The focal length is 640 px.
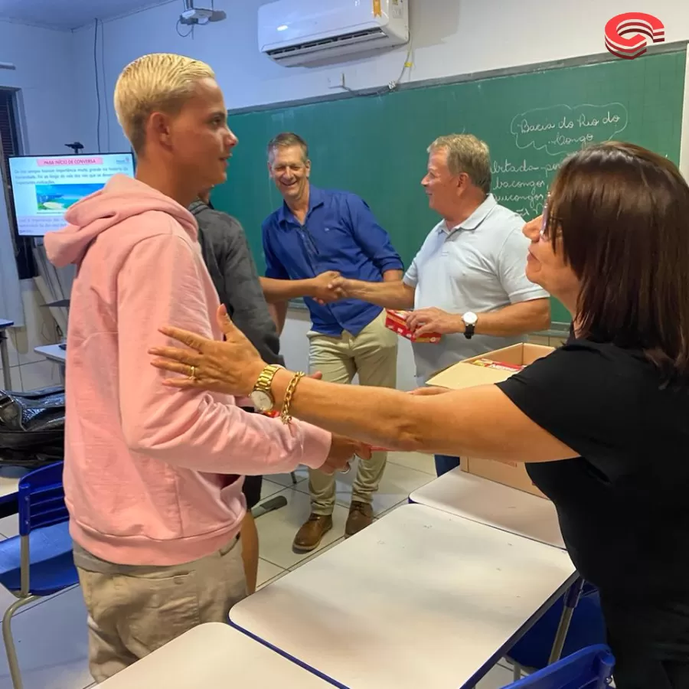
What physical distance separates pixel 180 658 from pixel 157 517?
24 cm

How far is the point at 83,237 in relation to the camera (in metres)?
1.07

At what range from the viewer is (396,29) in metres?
3.61

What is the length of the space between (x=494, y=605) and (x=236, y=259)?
1.27 meters

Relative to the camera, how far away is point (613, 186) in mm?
967

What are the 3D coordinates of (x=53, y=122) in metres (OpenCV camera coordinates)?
(-2.55, -1.95, 5.64)

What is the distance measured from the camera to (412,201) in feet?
12.6

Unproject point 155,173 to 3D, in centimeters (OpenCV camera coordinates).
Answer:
(-35, -32, 121)

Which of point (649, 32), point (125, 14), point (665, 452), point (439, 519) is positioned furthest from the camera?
point (125, 14)

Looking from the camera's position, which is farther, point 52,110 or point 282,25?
point 52,110

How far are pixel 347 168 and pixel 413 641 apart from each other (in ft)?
11.1

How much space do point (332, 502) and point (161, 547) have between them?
2079 mm

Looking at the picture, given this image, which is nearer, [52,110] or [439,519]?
[439,519]

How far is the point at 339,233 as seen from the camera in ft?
10.5

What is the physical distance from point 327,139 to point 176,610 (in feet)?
11.3

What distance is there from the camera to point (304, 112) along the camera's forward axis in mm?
4180

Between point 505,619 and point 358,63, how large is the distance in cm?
351

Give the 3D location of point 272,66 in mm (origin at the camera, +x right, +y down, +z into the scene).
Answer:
(-481, -1865, 4320)

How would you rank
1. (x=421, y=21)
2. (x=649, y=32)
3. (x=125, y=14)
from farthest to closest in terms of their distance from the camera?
(x=125, y=14) → (x=421, y=21) → (x=649, y=32)

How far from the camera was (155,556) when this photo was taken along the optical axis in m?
1.12

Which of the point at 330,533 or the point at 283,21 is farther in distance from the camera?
the point at 283,21

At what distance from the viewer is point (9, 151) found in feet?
17.9

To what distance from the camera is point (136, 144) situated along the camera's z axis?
3.97ft
